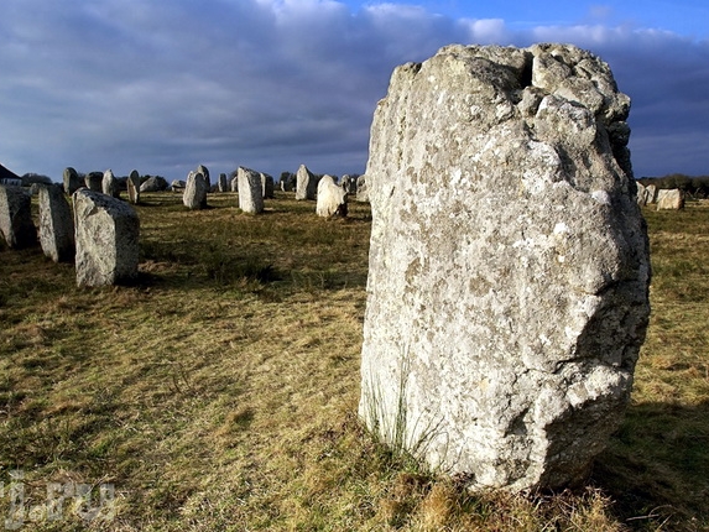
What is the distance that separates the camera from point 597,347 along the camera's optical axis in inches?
101

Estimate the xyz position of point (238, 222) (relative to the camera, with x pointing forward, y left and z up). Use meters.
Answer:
(16.57, 3.77, 1.42)

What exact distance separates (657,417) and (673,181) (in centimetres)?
5116

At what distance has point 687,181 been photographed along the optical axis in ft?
153

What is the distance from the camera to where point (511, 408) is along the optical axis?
2.67m

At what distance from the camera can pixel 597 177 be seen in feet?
8.62

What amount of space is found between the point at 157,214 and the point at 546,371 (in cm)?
1833

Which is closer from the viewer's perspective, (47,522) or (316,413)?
(47,522)

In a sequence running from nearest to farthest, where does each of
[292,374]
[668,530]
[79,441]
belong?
1. [668,530]
2. [79,441]
3. [292,374]

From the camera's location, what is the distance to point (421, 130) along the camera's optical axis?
10.6 ft

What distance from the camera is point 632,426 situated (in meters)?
4.36

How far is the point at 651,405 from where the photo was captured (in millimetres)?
4768

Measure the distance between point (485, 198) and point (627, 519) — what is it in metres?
2.00

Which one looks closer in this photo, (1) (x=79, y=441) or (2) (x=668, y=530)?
(2) (x=668, y=530)

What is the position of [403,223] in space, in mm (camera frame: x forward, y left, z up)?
(3307, -314, 272)

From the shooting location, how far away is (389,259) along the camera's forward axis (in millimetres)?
3494

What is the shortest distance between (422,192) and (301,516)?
2057 mm

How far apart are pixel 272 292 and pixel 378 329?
16.8 ft

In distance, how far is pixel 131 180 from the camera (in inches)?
909

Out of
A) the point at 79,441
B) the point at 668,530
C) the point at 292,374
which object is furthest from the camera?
the point at 292,374

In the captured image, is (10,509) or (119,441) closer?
(10,509)

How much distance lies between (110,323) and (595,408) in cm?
616

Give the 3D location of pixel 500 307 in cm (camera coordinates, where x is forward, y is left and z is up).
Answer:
(267, -74, -21)
